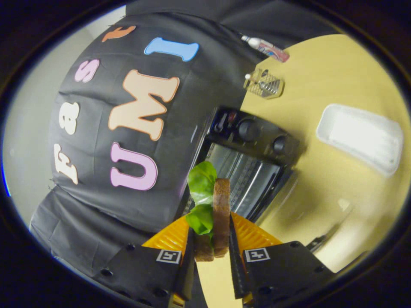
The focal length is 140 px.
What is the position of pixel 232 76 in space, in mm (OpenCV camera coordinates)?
(132, -459, 606)

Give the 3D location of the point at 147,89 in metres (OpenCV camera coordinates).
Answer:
(-0.286, -0.362, 0.571)

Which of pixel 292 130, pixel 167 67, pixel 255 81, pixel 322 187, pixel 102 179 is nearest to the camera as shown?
pixel 322 187

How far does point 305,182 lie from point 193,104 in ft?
1.951

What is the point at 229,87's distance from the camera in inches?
24.63

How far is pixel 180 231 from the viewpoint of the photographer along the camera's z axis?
0.096m

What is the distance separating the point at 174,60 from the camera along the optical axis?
0.541 m

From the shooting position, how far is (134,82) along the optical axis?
0.547 meters

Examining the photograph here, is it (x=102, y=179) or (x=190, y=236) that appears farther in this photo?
(x=102, y=179)

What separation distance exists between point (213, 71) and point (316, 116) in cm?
57.0

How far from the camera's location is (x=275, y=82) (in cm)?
32.4

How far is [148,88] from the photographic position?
0.572m

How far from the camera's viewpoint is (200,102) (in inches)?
25.05

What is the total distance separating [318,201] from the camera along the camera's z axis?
16.3 centimetres

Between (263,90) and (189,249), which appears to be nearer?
(189,249)

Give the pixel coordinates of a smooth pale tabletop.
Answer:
[333, 188]

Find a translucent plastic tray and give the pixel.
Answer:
[360,138]

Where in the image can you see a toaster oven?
(254,150)

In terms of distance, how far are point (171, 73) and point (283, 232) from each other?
79.8cm

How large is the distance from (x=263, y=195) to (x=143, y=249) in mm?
233
